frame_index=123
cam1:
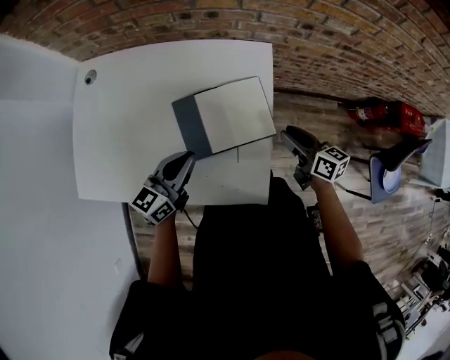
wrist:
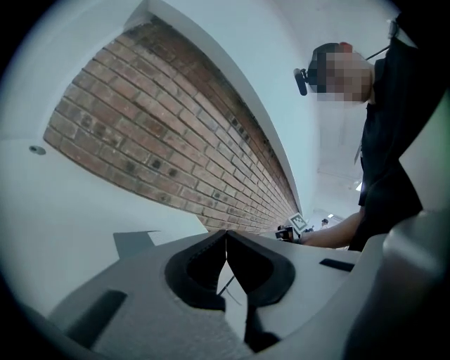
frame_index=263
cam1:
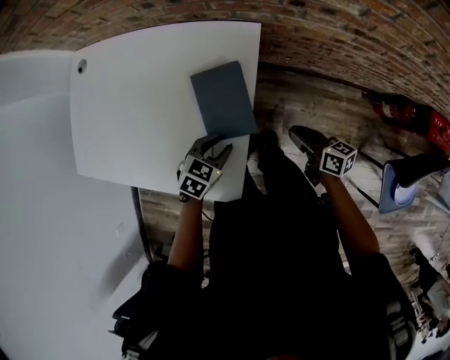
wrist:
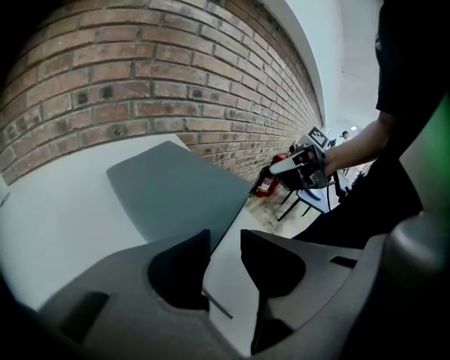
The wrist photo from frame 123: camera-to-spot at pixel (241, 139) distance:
63cm
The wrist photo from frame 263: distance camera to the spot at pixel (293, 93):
67cm
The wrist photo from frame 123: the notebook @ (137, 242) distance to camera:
17cm
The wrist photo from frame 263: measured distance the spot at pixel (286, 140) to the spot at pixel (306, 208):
112cm
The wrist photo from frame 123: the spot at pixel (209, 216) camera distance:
63cm
